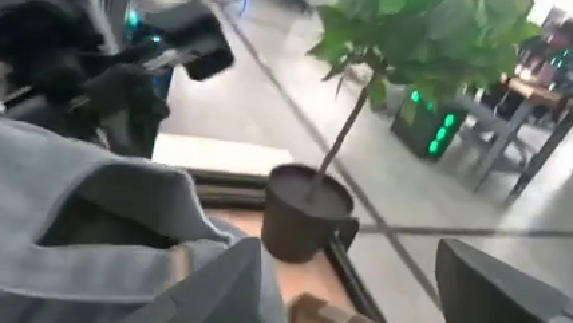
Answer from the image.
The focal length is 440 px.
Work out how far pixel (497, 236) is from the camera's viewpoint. 2.742 meters or so.
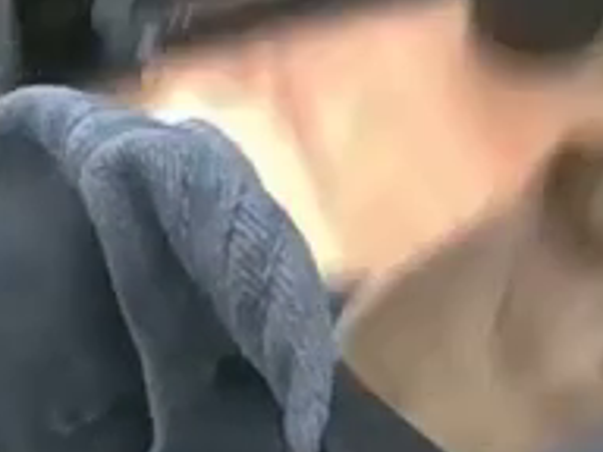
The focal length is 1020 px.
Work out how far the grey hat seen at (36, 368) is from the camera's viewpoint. 0.135 meters or so.
